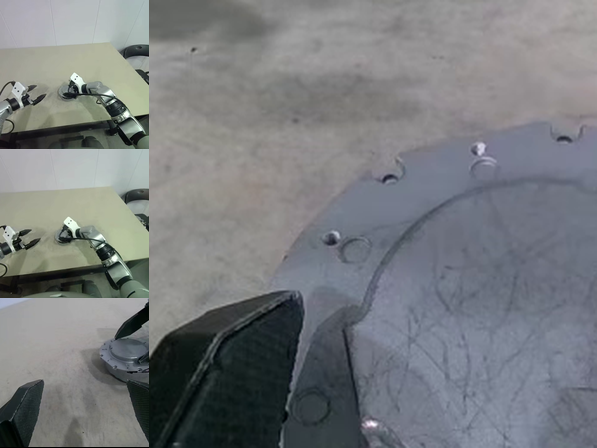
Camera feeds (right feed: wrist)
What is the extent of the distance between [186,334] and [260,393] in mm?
12

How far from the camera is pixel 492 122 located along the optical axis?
16.5 cm

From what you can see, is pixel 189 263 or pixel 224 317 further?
pixel 189 263

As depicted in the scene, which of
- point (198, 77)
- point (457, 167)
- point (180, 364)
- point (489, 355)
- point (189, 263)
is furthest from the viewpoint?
point (198, 77)

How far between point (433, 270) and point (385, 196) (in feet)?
0.07

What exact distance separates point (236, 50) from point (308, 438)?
0.12 meters

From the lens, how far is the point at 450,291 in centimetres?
10.8

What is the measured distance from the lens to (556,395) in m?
0.10

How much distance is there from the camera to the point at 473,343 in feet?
0.33

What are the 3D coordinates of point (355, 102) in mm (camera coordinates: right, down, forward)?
(-4, -30, 176)

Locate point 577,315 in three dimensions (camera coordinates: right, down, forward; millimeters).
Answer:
(31, 14, 101)

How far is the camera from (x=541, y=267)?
0.351ft

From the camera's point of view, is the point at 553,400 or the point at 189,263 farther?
the point at 189,263

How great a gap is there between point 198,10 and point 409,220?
117 mm

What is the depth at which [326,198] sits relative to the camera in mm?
162

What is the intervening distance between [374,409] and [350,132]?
0.09m

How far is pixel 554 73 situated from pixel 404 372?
99 mm

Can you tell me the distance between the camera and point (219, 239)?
0.16m

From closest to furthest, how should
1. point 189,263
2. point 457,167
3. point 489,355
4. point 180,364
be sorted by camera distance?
point 180,364 → point 489,355 → point 457,167 → point 189,263

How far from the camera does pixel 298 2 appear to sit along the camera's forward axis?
0.654 ft

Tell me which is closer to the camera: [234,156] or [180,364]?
[180,364]

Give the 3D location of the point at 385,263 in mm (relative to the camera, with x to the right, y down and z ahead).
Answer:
(2, 7, 114)

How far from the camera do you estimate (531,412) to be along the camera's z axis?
0.310ft
